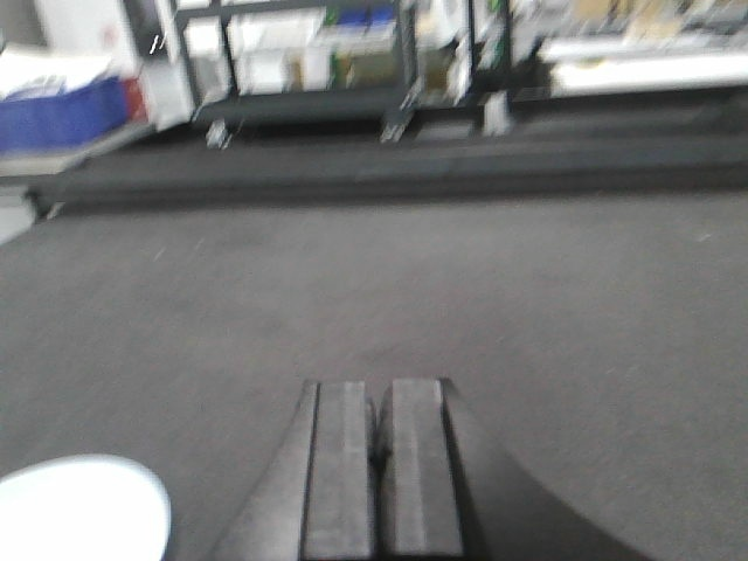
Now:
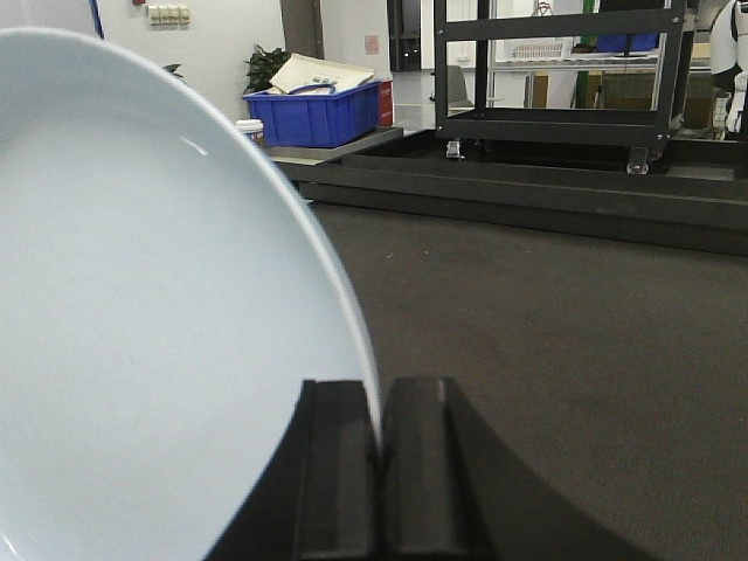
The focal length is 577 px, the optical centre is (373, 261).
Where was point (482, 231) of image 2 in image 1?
[255, 215]
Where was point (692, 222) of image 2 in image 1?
[438, 176]
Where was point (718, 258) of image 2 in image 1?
[463, 205]
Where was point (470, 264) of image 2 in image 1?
[247, 249]
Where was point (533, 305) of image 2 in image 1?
[314, 276]
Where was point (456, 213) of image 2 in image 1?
[225, 200]
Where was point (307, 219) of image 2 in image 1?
moved
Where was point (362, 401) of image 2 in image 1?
on the gripper
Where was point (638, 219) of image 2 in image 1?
[394, 180]
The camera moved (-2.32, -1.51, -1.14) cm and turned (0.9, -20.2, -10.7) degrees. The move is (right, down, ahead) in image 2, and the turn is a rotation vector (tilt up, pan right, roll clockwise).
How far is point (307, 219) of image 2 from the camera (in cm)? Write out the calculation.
Same point in image 1: it moved, so can't triangulate
Estimated depth: about 13.3 cm
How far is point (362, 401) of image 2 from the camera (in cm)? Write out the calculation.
Same point in image 1: it moves with the camera, so can't triangulate
Estimated depth: about 10.4 cm
